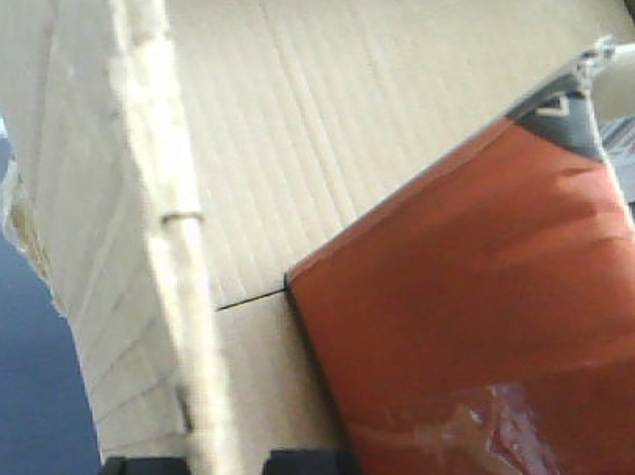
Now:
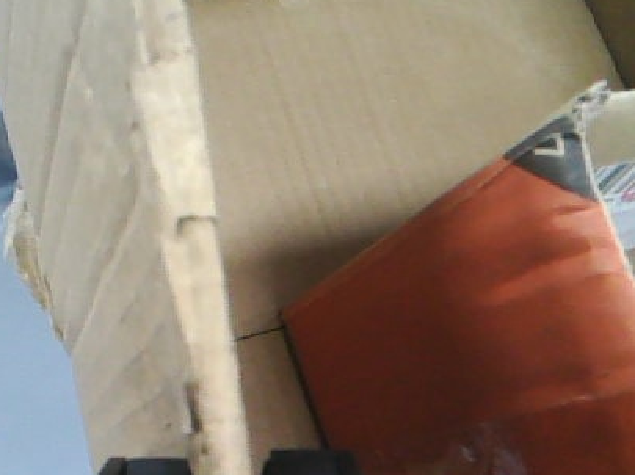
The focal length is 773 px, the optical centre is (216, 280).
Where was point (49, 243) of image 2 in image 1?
[50, 222]
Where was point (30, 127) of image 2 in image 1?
[22, 95]
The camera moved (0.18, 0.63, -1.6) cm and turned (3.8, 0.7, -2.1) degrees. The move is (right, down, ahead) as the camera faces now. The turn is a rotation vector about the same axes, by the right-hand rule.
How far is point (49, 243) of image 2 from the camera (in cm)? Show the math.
In image 1: (50, 222)
Lens distortion: small
With the camera's turn undone = (50, 222) rotated by (-3.8, -0.7, 2.1) degrees = (42, 267)
Shift in y = 267 - 243 = 24 px
Pixels from centre = 267 - 280 = -13 px
Depth = (focal length * move down - pixels from centre * move ahead) / shift = (773 * 0.63 - (-13) * (-1.6)) / 24 = (486.99 - 20.8) / 24 = 466.19 / 24 = 19.4 cm
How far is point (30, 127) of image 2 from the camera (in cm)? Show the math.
In image 1: (22, 95)
Lens distortion: small
With the camera's turn undone = (22, 95) rotated by (-3.8, -0.7, 2.1) degrees = (21, 141)
Shift in y = 141 - 127 = 14 px
Pixels from centre = 141 - 280 = -139 px
Depth = (focal length * move down - pixels from centre * move ahead) / shift = (773 * 0.63 - (-139) * (-1.6)) / 14 = (486.99 - 222.4) / 14 = 264.59 / 14 = 18.9 cm
